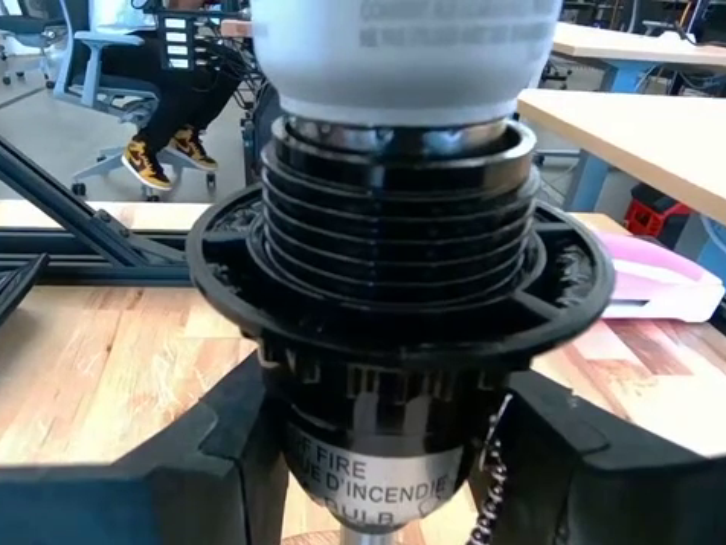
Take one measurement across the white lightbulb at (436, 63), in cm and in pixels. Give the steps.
Physical size ≈ 3.5 cm
Opposite edges: (260, 63), (543, 63)
Size in pixels = 543 - 260 = 283 px
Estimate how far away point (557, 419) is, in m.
0.067
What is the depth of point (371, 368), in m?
0.060
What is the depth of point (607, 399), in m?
0.331
